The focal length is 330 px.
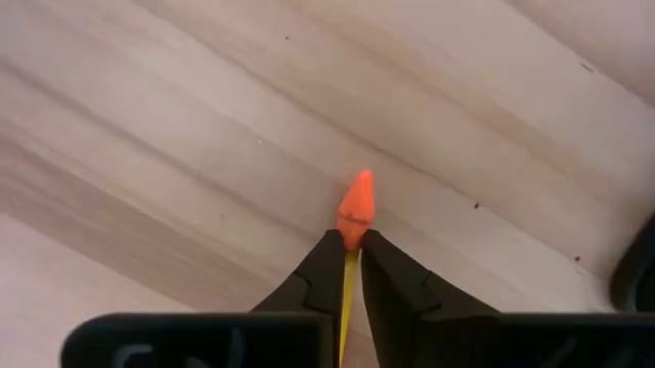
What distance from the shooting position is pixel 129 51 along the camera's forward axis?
0.350ft

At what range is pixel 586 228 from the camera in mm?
111

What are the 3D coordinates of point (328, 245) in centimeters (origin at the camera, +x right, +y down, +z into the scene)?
(0.0, 1.6, 9.1)

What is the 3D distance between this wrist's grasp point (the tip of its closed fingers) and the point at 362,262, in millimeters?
8

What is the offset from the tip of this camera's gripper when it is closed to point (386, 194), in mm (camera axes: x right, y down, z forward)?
(10, -16, 4)

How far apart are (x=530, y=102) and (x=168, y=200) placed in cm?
12.6

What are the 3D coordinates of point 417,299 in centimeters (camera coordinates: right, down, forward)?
(1.8, 2.2, 6.4)

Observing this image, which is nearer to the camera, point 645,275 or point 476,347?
point 476,347

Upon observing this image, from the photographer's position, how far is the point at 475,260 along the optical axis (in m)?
0.117

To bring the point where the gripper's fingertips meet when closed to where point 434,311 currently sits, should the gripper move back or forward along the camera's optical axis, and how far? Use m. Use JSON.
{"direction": "back", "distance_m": 0.050}

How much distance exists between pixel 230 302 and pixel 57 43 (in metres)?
0.107

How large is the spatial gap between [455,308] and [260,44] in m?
0.091

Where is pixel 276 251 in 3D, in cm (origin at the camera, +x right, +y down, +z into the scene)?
(-1.8, 2.4, 12.1)

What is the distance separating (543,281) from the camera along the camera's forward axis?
0.117m

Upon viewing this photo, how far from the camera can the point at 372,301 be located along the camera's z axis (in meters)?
0.094

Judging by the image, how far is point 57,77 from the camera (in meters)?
0.110

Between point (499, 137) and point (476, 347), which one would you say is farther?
point (499, 137)

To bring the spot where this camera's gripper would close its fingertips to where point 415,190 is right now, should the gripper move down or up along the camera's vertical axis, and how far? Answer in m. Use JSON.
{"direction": "up", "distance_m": 0.017}

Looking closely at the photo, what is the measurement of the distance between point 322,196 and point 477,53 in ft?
0.217

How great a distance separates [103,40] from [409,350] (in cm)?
12.7

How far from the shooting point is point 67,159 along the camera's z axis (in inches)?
4.64

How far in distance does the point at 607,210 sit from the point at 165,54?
15.4 centimetres

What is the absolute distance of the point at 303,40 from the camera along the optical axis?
102 mm

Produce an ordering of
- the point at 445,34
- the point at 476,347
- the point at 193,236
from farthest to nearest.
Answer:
the point at 193,236, the point at 445,34, the point at 476,347

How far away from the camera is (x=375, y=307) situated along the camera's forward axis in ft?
0.296

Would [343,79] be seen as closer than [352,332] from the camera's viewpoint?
Yes

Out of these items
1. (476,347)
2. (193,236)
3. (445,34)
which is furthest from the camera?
(193,236)
